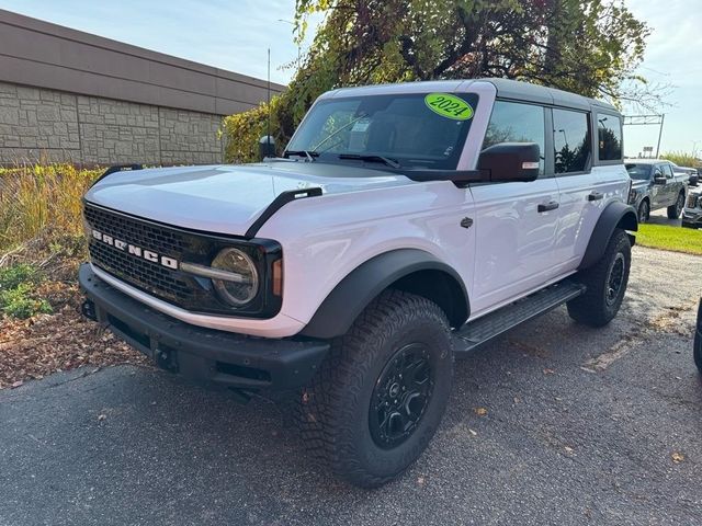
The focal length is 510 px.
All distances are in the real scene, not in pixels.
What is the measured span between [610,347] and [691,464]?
1752 millimetres

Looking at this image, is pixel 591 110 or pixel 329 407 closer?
pixel 329 407

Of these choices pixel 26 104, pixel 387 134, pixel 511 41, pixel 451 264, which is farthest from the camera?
pixel 26 104

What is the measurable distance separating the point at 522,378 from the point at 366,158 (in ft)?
6.55

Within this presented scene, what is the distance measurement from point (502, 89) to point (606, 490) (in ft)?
7.91

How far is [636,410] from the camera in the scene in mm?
3354

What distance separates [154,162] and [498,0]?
1178cm

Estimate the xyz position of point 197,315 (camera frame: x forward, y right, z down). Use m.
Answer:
(2.16, -0.65, 0.22)

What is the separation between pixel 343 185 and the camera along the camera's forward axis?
7.97ft

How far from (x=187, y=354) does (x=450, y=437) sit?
1.64m

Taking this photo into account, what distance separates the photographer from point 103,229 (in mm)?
2723

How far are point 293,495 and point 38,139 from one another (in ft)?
42.4

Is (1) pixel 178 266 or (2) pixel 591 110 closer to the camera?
(1) pixel 178 266

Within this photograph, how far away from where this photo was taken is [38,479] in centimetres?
245

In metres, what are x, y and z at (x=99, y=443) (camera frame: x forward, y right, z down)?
(2.76, -1.37, 0.98)

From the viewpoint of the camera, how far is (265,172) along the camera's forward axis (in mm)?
2840

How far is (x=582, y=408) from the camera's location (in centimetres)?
335

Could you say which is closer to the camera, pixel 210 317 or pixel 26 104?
pixel 210 317

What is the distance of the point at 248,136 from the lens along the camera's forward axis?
800 centimetres

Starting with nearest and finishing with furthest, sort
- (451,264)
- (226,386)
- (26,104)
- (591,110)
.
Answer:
(226,386), (451,264), (591,110), (26,104)

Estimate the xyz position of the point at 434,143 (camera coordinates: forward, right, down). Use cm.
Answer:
(312, 52, -74)

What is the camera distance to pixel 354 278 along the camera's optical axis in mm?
2213

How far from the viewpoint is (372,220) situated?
232 centimetres
